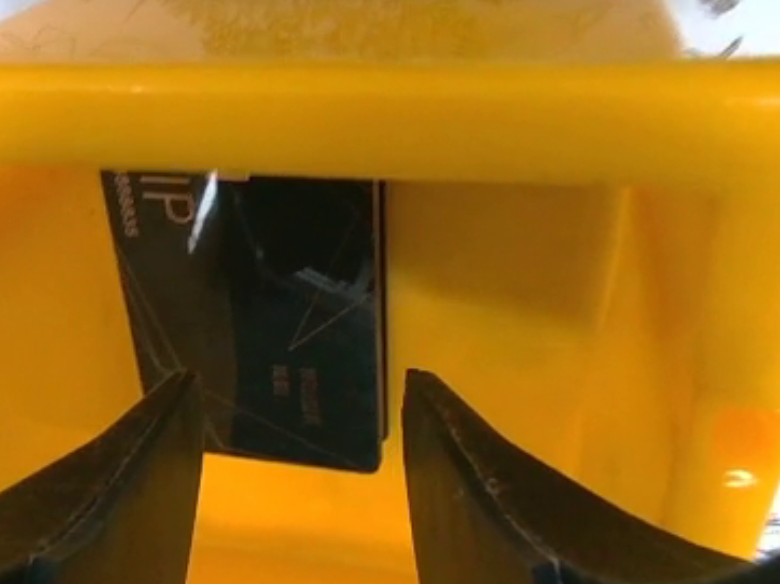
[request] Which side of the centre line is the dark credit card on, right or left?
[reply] left
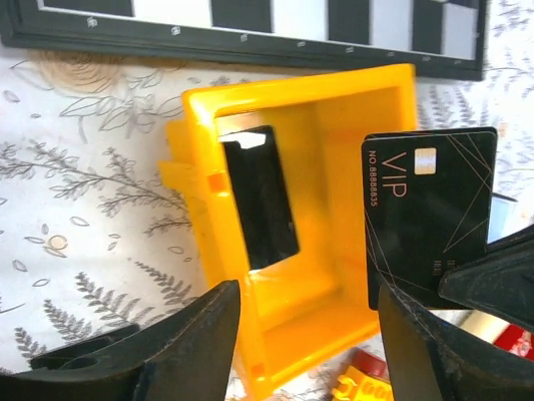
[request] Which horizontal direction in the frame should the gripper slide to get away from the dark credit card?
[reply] left
